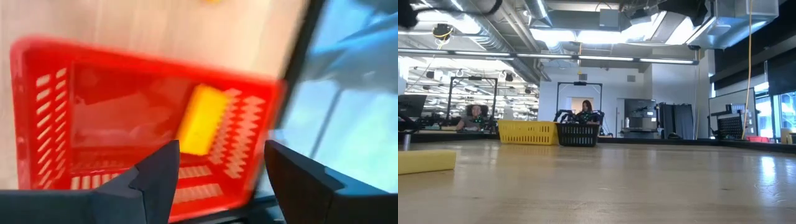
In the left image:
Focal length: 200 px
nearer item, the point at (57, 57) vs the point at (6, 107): the point at (57, 57)
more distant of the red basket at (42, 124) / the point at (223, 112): the point at (223, 112)
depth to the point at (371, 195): 4.4 cm
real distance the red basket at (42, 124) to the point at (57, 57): 3.8 cm
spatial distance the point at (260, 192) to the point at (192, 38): 20.2 cm
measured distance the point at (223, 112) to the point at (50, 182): 14.0 cm
